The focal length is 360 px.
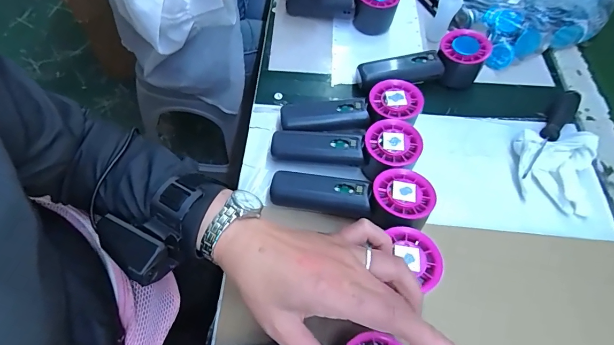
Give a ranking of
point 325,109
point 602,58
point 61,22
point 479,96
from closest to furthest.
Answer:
point 325,109
point 479,96
point 602,58
point 61,22

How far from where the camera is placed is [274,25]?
1.763ft

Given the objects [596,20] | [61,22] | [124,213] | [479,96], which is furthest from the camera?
[61,22]

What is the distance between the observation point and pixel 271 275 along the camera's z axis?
0.26m

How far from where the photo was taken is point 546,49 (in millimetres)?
541

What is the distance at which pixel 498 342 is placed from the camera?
392 millimetres

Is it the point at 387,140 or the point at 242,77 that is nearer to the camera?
the point at 387,140

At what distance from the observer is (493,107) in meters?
0.49

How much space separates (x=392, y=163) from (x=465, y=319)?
171 mm

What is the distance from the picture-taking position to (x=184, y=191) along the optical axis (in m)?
0.29

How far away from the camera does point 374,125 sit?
0.40 meters

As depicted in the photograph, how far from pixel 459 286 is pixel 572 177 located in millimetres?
179

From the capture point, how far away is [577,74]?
53.5 centimetres

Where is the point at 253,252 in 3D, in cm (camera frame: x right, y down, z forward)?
(-4.1, 5.9, 27.2)

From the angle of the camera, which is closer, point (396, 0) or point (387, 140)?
point (387, 140)

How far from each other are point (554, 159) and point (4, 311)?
507 mm

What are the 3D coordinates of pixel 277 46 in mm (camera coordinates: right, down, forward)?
(-43, -182, 509)

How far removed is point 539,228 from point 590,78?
25.4 centimetres

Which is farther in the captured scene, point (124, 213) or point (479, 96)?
point (479, 96)

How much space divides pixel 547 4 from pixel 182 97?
694 millimetres

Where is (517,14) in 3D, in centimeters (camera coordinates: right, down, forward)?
(28.0, -21.5, 51.4)

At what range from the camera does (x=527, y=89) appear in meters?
0.51

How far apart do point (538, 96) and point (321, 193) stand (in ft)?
1.11
